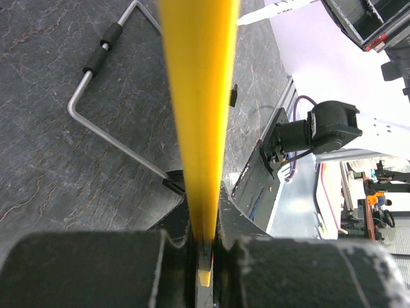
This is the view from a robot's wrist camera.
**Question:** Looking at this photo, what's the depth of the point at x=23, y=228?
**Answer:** 14.9 cm.

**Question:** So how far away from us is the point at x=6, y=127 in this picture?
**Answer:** 14.9 cm.

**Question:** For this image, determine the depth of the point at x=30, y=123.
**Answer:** 16.0 cm.

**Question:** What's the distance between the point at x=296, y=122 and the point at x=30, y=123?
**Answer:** 45.3 cm.

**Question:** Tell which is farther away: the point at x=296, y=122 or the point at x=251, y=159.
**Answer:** The point at x=296, y=122.

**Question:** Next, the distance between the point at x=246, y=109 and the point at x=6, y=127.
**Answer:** 35.7 cm.

